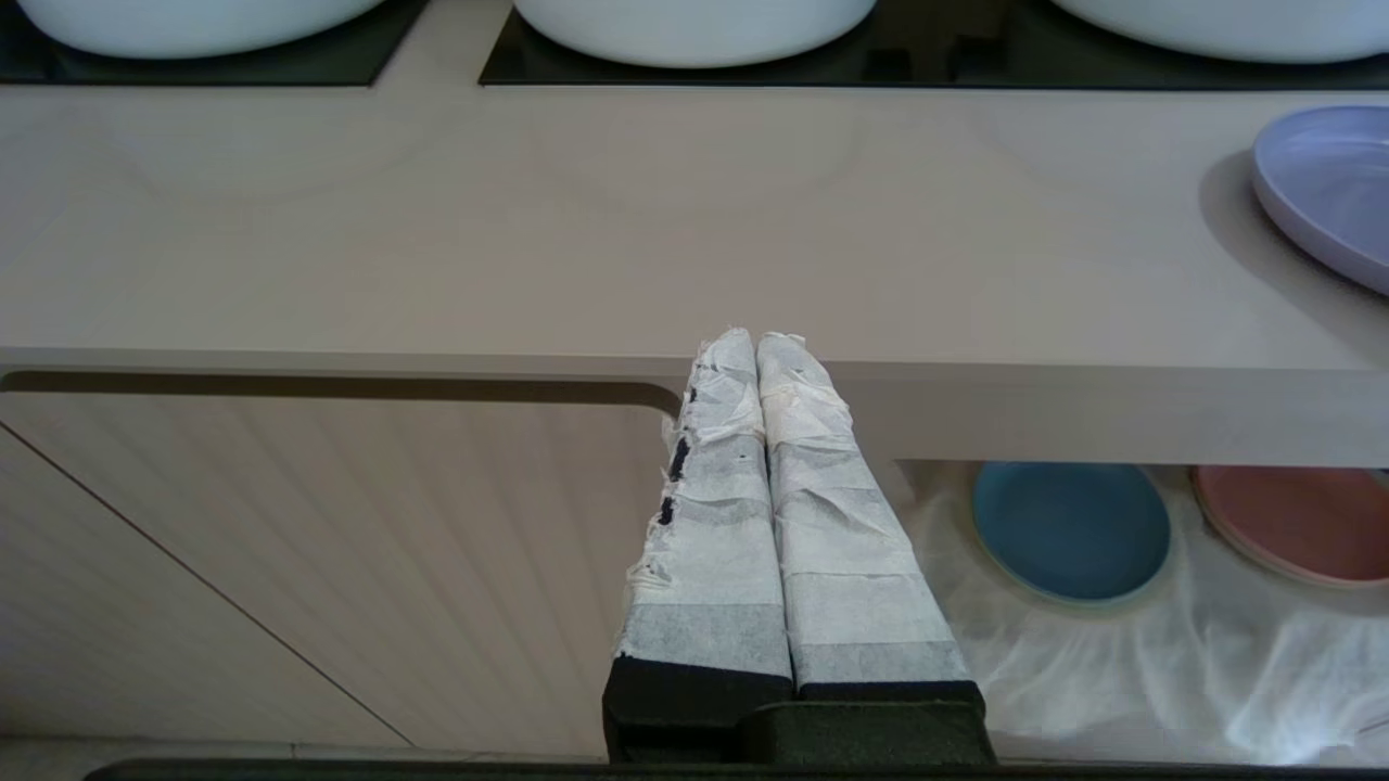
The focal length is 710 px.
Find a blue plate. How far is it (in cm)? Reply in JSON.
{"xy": [1069, 530], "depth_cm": 71.8}
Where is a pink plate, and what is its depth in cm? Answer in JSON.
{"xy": [1297, 520], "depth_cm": 70.9}
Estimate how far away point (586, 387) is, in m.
0.357
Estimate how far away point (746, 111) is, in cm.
47.9
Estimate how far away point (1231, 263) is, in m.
0.377
